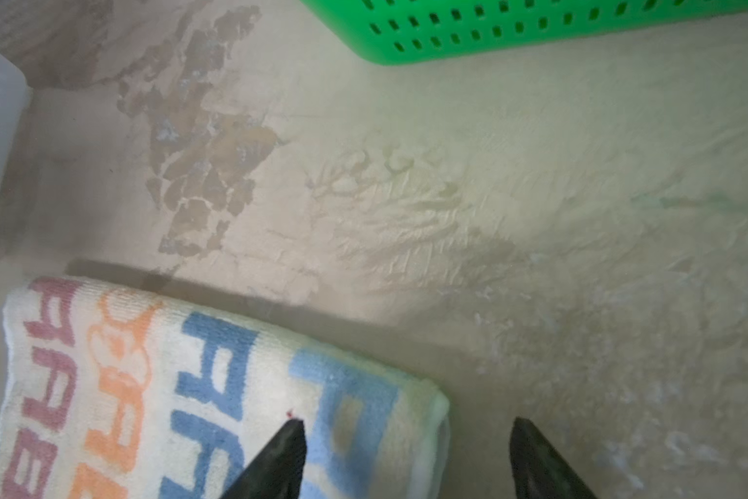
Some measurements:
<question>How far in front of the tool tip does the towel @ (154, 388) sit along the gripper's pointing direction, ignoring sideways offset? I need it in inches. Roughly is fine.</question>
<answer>About 2 inches, forward only.</answer>
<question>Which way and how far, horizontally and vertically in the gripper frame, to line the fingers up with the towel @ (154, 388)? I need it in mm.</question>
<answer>The gripper should go 114 millimeters left and 31 millimeters down.</answer>
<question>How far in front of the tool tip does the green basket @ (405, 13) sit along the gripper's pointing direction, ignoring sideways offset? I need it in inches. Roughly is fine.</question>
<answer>I'd say 3 inches.</answer>
